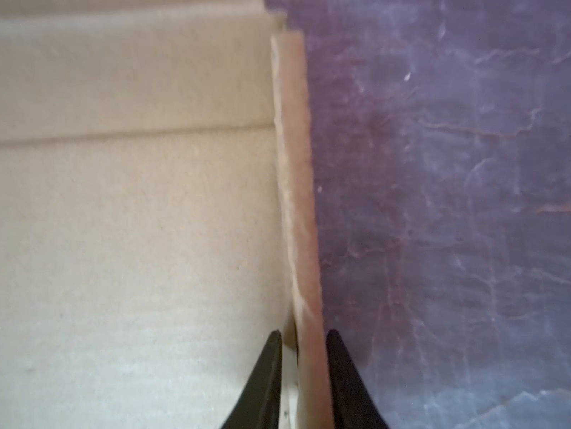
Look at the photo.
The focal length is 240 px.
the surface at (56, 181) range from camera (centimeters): 10.0
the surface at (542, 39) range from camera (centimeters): 10.2
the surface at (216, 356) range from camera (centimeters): 10.1
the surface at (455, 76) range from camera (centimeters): 10.4
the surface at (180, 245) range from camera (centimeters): 10.1
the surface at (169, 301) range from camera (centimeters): 10.0
